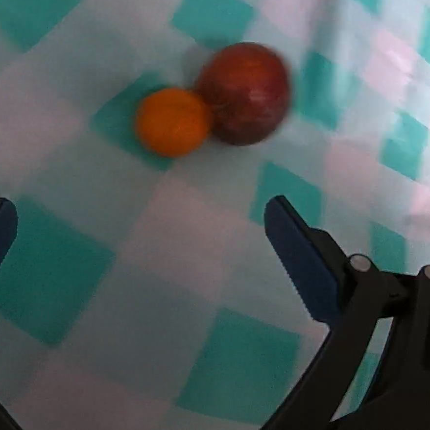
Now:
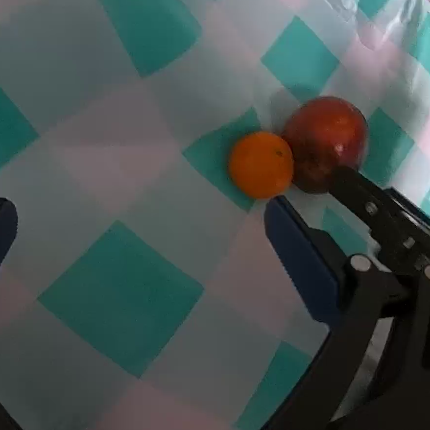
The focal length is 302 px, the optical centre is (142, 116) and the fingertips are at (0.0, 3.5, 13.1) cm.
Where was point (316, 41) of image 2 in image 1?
out of view
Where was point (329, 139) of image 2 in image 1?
[245, 85]
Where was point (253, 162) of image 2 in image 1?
[162, 121]
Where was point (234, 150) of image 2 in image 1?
[139, 112]
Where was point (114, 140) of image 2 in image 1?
[16, 119]
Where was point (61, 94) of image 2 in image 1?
out of view
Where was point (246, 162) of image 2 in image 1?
[154, 122]
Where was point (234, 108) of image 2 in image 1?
[138, 71]
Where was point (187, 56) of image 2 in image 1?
[83, 30]
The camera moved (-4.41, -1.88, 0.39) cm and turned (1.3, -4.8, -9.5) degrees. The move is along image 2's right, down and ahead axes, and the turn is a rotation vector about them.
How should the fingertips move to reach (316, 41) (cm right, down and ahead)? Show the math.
Same point in image 1: out of view, so can't triangulate
Depth by eye ≈ 22.7 cm
Right of the camera ≈ 15.2 cm
Down from the camera ≈ -6.5 cm
Offset = (right, down, depth) - fingertips = (15.2, -6.5, 22.7) - (0.0, 3.5, 13.1) = (15.2, -10.0, 9.6) cm
Between the fingers? no
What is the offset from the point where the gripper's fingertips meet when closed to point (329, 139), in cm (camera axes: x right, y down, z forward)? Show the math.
Same point in image 1: (245, 85)
Lens distortion: too large to triangulate
Depth by eye ≈ 17.1 cm
Right of the camera ≈ 12.3 cm
Down from the camera ≈ 1.5 cm
Offset = (right, down, depth) - fingertips = (12.3, 1.5, 17.1) - (0.0, 3.5, 13.1) = (12.3, -2.0, 4.0) cm
Between the fingers? no
